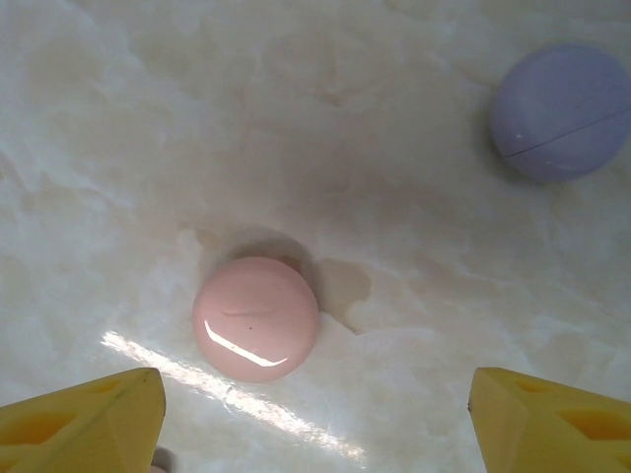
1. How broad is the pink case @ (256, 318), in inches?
1.9
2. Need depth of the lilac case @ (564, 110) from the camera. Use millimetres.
136
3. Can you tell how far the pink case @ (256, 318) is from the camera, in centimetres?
14.8
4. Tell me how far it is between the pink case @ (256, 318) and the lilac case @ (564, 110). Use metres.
0.135
